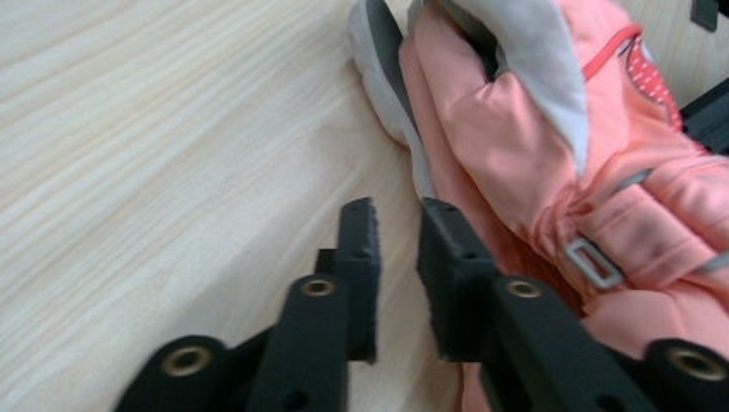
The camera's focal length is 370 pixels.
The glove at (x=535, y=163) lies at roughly 110 mm from the camera.
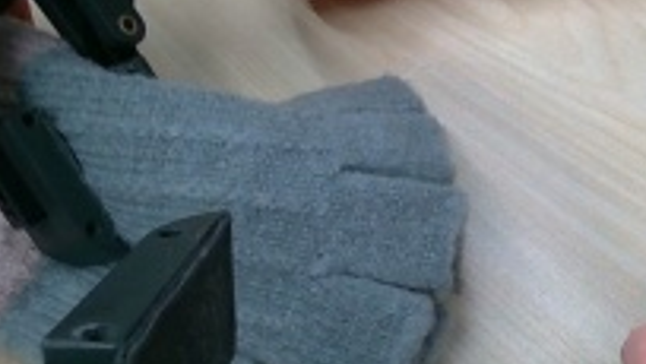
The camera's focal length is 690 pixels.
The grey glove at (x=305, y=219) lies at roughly 163 mm from the camera.
